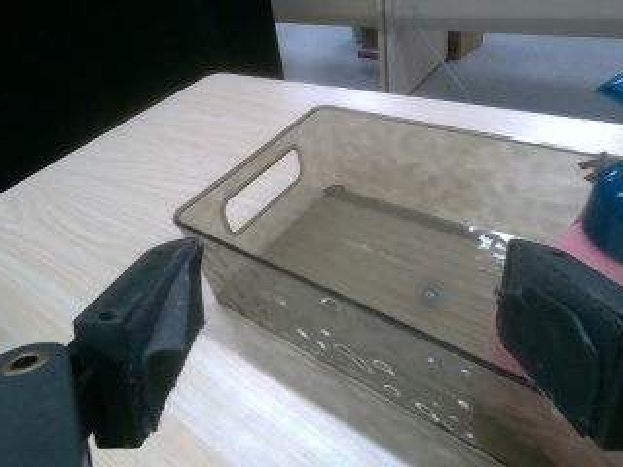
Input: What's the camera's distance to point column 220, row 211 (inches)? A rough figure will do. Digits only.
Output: 11
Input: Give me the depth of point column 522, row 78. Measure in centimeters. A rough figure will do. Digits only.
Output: 193
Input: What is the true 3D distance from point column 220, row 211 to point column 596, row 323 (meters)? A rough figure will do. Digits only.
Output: 0.24
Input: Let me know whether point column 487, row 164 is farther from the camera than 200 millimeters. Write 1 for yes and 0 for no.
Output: 1
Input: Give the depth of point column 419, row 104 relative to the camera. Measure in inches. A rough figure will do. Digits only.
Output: 19
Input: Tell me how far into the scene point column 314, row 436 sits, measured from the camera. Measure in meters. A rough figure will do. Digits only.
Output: 0.22
